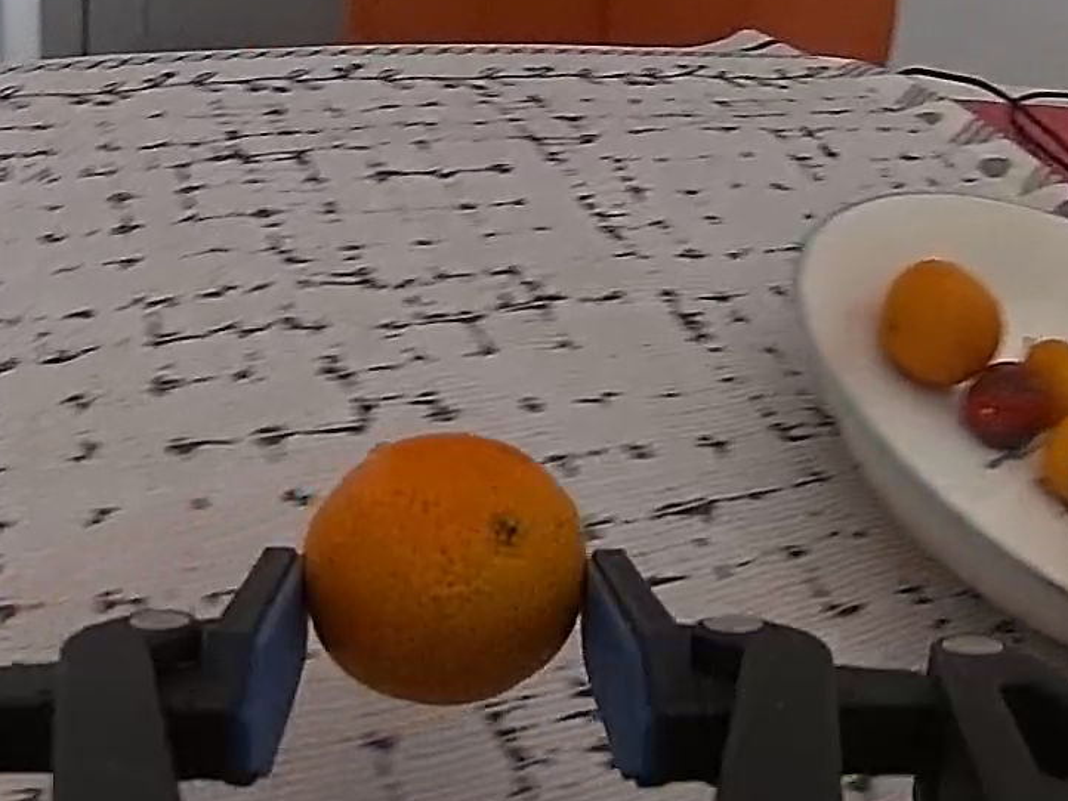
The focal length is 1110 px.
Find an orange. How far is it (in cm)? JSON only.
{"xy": [448, 551], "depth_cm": 13.8}
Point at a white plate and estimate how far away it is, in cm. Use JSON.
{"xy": [1065, 278], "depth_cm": 33.6}
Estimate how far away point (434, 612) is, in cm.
13.6
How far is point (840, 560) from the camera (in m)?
0.249
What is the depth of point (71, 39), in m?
1.577
